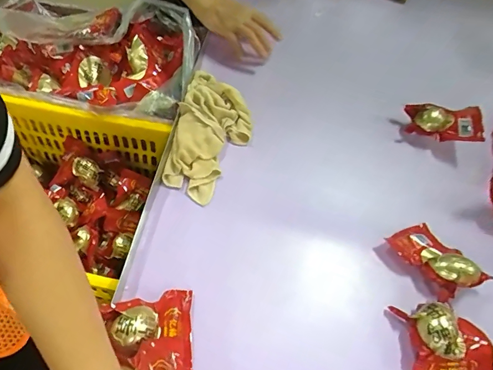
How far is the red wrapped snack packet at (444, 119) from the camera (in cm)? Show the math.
Endpoints: (405, 127), (484, 127)
Physical size ≈ 13.1 cm
Size in the image = 484 - 405 = 79 px
Focal length ≈ 380 px
Distance = focal length × physical size / size in the image = 380 × 13.1 / 79 = 63.0 cm
